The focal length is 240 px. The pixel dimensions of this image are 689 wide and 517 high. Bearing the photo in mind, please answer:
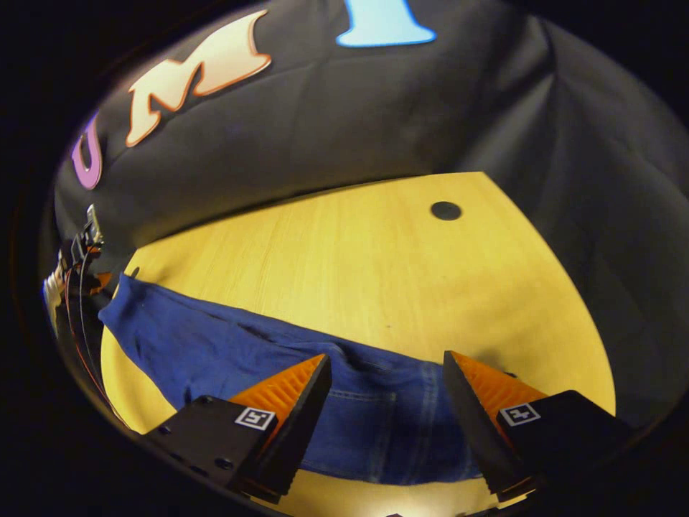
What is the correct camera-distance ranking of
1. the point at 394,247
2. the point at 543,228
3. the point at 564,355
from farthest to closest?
the point at 543,228 > the point at 394,247 > the point at 564,355

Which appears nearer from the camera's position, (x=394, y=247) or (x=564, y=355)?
(x=564, y=355)

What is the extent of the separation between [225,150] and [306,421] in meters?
0.528

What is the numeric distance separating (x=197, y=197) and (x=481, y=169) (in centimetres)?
71.6

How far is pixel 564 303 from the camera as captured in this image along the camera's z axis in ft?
0.626

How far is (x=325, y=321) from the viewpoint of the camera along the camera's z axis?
0.270 metres

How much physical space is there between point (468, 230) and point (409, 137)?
27.0 centimetres

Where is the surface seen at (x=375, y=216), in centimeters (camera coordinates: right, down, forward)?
(5.3, -8.4, 39.4)

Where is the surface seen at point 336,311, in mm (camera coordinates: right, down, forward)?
(-11, 73, 277)

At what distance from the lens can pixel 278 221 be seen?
17.57 inches

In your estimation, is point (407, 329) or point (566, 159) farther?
point (566, 159)

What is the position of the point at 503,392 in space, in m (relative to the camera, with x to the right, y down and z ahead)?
(0.069, 0.071, 0.070)

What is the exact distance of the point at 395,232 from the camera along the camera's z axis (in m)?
0.356

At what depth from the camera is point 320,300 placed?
11.57 inches

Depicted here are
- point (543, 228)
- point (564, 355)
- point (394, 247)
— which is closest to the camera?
point (564, 355)

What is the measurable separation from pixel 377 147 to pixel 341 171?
0.099 m

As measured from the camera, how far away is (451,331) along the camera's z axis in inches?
8.73

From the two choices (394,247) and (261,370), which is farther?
(394,247)

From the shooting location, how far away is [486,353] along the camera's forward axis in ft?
0.626

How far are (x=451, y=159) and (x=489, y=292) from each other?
1.278ft

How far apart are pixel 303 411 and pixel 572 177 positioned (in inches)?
30.07

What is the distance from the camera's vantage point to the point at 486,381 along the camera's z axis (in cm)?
8.3

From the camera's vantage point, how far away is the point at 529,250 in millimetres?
267
